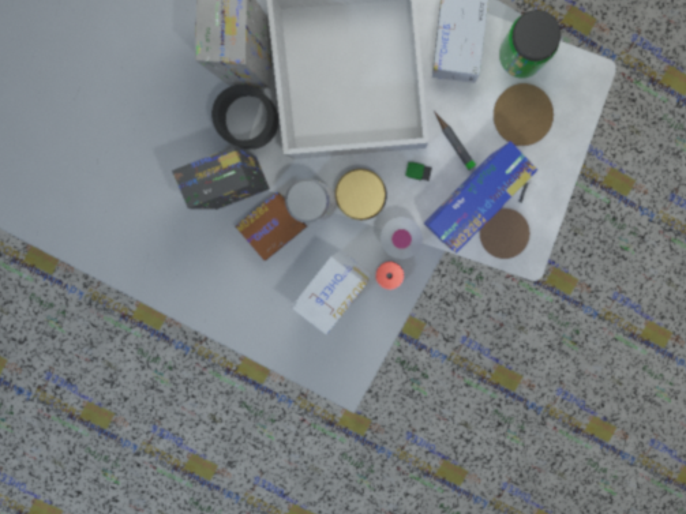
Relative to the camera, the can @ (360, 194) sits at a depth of 1088 millimeters.
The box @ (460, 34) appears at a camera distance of 1028 millimeters.
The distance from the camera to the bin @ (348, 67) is 1108 millimeters.
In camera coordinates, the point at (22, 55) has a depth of 1157 millimeters.
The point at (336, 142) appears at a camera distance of 1118 millimeters.
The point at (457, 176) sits 1107 millimeters from the camera.
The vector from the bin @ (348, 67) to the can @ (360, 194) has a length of 211 millimeters.
